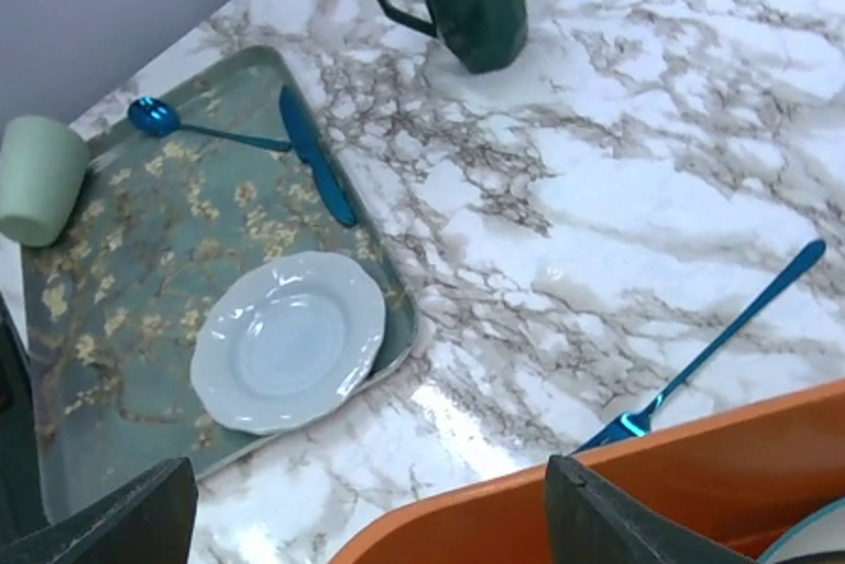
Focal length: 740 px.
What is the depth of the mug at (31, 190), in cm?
72.8
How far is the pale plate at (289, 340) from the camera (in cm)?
51.8
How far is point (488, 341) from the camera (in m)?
0.49
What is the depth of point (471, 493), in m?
0.26
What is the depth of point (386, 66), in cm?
67.9
